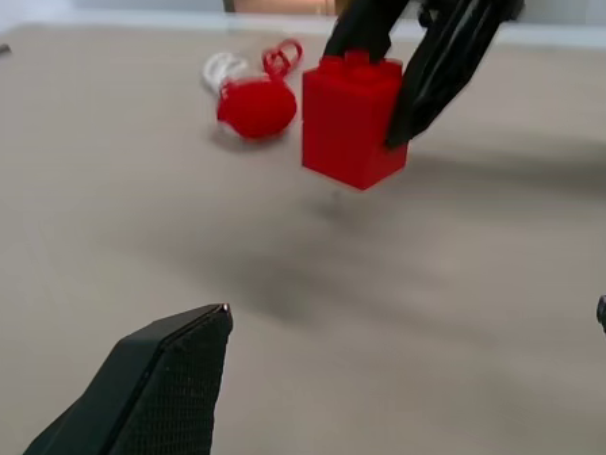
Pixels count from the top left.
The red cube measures 34 mm across.
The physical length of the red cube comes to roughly 51 mm.
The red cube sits 193 mm from the camera.
